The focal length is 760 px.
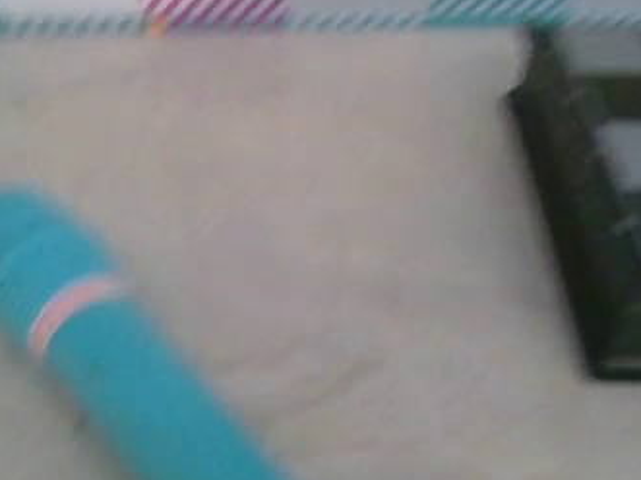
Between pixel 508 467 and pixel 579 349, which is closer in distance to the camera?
pixel 508 467

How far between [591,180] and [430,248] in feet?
0.223

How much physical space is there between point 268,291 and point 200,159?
0.090 meters

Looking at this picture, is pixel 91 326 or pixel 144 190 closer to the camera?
pixel 91 326

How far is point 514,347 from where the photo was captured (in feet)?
0.914

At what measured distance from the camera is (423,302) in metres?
0.294

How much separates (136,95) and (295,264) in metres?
0.149

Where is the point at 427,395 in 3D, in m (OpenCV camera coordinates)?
(0.037, 0.054, 0.262)

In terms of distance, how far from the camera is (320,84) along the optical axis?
40.6cm

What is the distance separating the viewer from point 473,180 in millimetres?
349

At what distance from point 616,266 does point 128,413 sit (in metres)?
0.164

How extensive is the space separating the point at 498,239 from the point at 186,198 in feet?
0.443

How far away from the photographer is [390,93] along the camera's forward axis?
1.310 ft

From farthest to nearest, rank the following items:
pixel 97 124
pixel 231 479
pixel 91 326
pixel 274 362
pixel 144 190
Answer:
pixel 97 124 → pixel 144 190 → pixel 274 362 → pixel 91 326 → pixel 231 479

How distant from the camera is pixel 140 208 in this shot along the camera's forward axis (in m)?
0.330

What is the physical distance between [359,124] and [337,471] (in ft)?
0.628

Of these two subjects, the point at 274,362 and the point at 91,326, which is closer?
the point at 91,326

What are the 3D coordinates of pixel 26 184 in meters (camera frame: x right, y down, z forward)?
(-0.133, -0.025, 0.340)

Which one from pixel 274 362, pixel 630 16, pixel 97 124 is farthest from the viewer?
pixel 630 16

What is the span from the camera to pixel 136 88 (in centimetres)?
40.0

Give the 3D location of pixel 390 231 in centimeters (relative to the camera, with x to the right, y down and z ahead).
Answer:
(2.9, -0.3, 32.3)

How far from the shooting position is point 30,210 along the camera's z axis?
0.869ft

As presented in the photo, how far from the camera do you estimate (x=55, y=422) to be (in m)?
0.250
